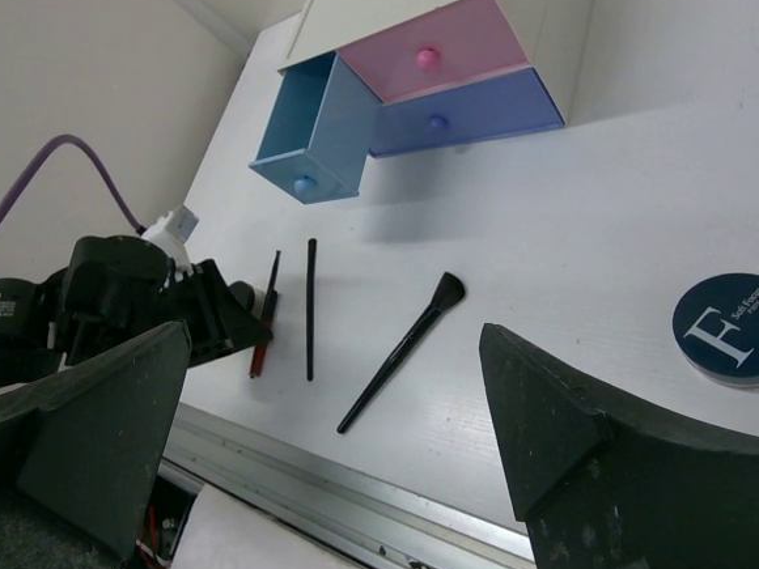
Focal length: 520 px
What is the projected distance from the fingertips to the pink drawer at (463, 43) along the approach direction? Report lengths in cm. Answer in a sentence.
In the pointing direction, the distance still to close between the jaws and the pink drawer at (463, 43) is 31.0 centimeters.
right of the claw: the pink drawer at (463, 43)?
yep
